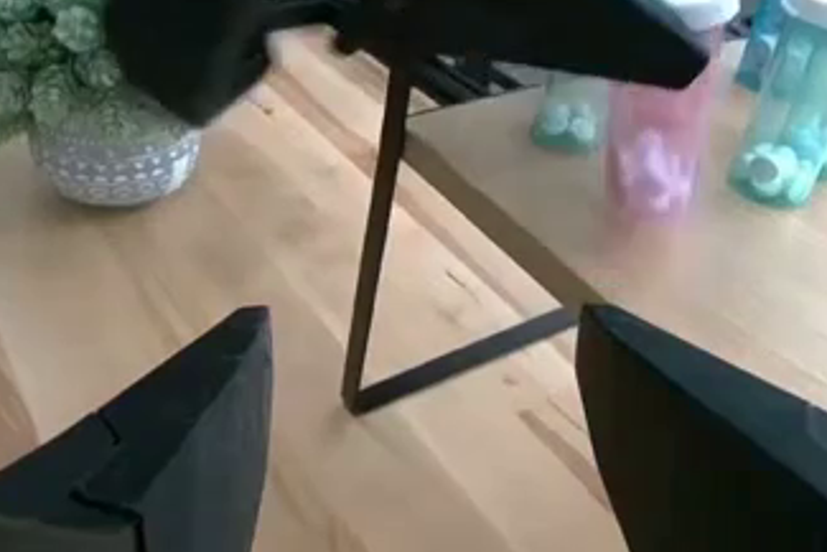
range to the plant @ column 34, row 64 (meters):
0.39
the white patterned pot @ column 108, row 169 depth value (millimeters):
427
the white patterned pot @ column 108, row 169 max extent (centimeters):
8
